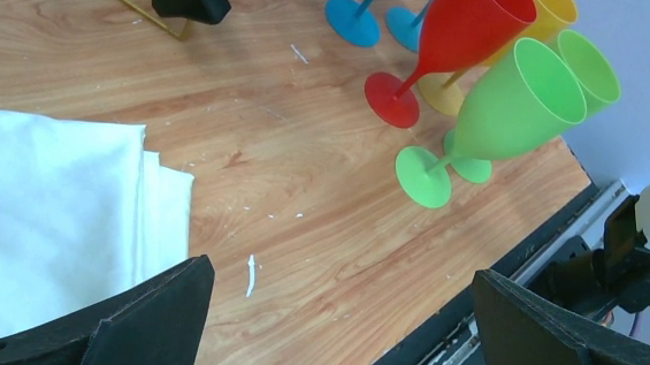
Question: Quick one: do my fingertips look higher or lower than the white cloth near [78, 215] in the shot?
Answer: Lower.

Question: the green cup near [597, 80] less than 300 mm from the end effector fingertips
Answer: No.

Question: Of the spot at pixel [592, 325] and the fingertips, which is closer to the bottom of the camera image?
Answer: The spot at pixel [592, 325].

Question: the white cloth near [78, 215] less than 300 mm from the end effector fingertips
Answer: Yes.

